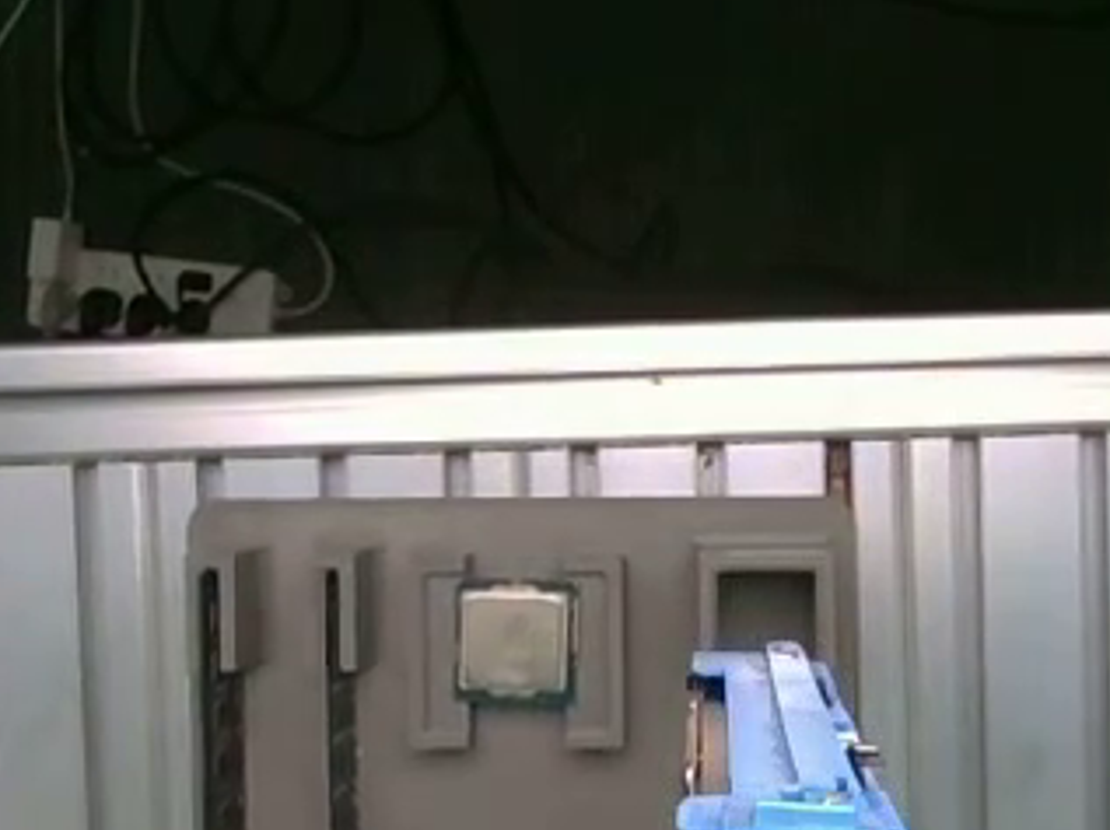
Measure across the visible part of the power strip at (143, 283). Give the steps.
True size ≈ 23.3 cm
Opposite edges: (30, 275), (285, 293)
Apparent size = √((285 - 30)² + (293 - 275)²) = 256 px
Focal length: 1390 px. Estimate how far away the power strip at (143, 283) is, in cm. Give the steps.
Depth = focal length · true size / apparent size = 1390 · 23.3 / 256 = 126.5 cm
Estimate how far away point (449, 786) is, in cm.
43.1
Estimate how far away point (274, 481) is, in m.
0.438
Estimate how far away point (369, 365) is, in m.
0.438
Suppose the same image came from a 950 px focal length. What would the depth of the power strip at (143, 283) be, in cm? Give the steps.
Depth = focal length · true size / apparent size = 950 · 23.3 / 256 = 86.5 cm
